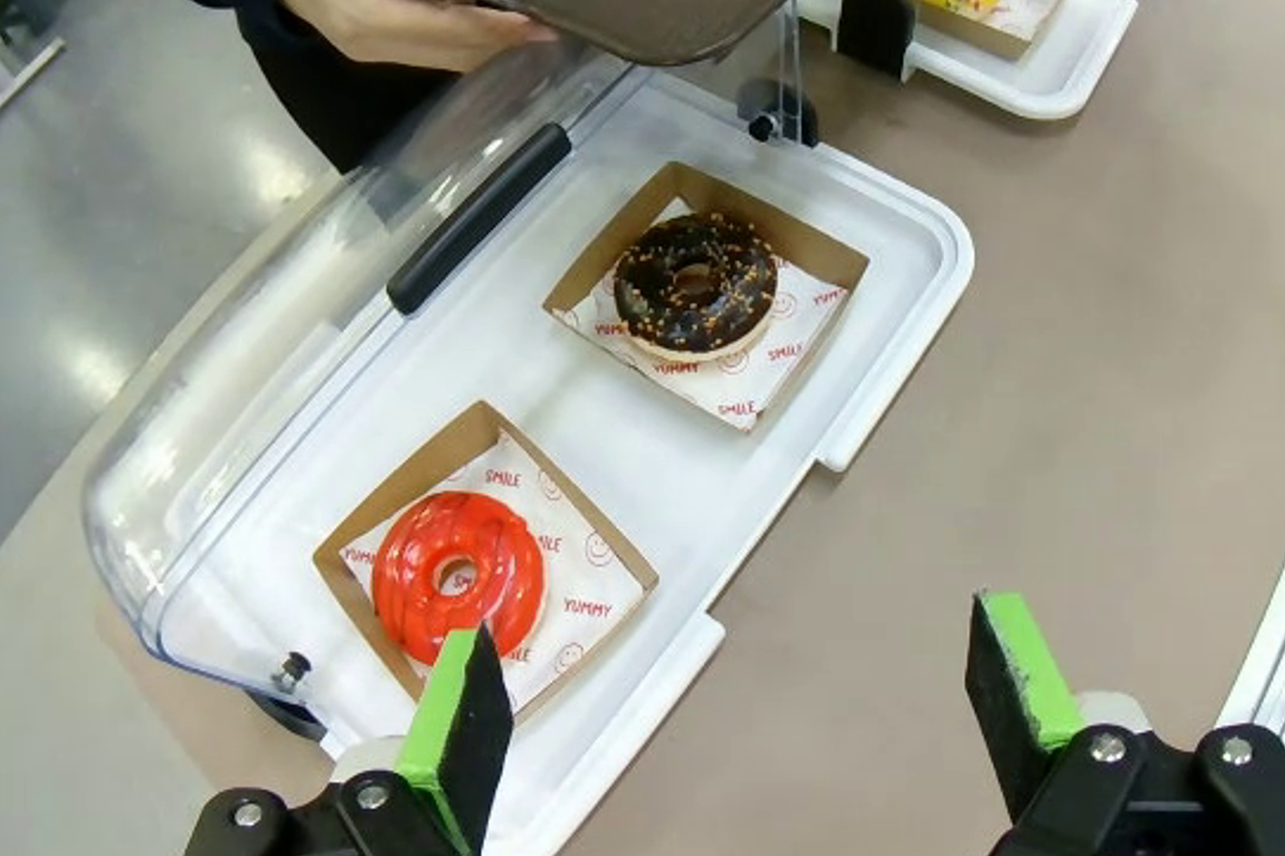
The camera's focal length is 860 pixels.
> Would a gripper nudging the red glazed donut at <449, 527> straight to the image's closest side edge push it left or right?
left
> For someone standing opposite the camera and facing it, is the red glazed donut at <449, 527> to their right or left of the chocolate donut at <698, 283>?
right
